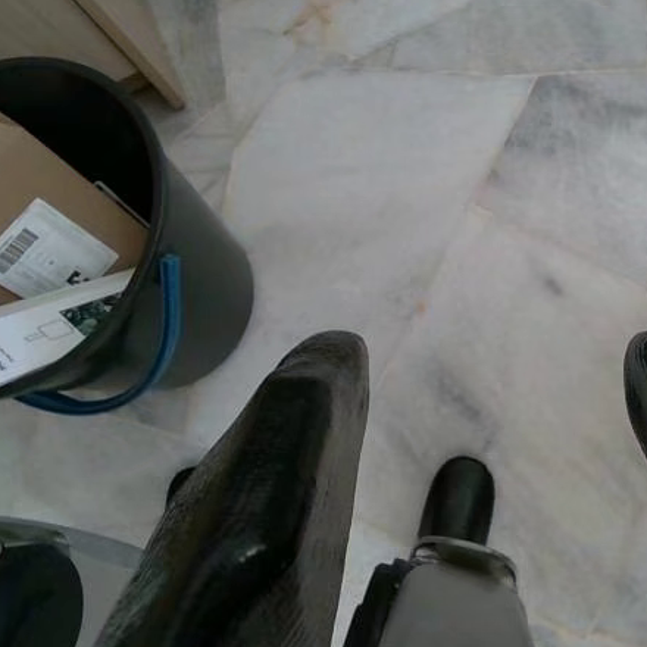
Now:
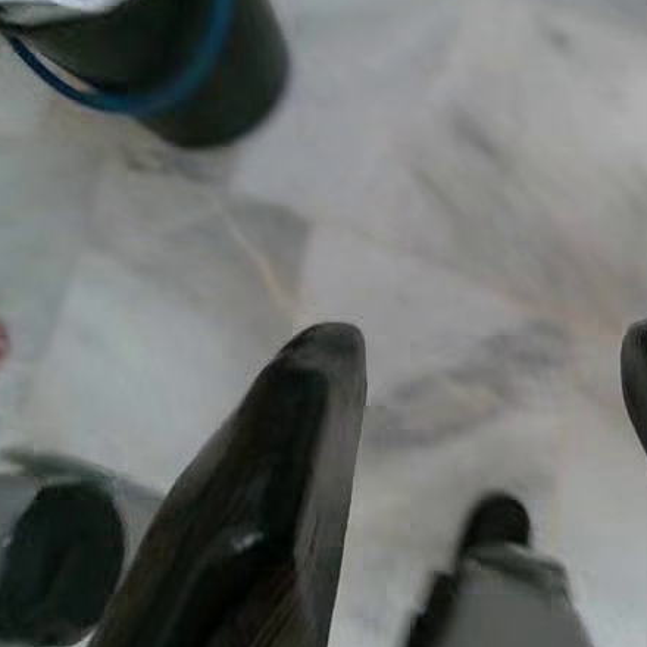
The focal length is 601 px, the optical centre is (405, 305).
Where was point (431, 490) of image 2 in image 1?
out of view
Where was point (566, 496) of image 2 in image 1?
out of view
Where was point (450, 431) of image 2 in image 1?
out of view
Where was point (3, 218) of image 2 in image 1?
out of view
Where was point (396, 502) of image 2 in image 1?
out of view
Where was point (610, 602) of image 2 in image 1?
out of view
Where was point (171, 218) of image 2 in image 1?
[125, 466]
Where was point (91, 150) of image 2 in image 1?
hidden
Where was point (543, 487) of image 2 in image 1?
out of view
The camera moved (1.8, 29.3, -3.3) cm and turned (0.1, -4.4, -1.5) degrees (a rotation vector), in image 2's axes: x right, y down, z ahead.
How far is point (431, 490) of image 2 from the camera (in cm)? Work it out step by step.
Same point in image 1: out of view, so can't triangulate
Depth ≈ 63.3 cm
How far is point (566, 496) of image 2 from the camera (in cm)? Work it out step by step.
Same point in image 1: out of view, so can't triangulate
Depth ≈ 61.2 cm
